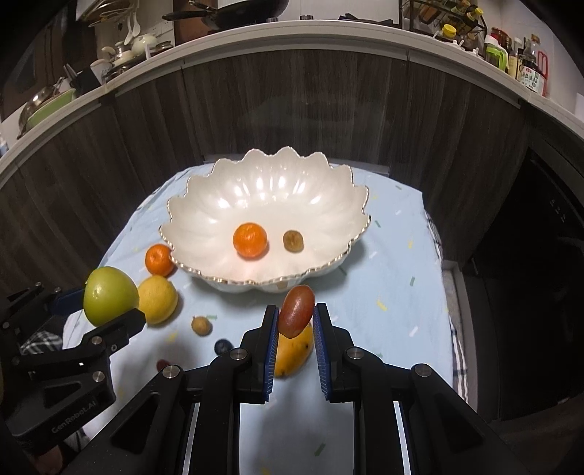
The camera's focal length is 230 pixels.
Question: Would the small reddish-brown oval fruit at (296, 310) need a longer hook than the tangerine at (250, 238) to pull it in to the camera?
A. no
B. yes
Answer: A

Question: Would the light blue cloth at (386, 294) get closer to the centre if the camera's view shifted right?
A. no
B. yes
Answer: B

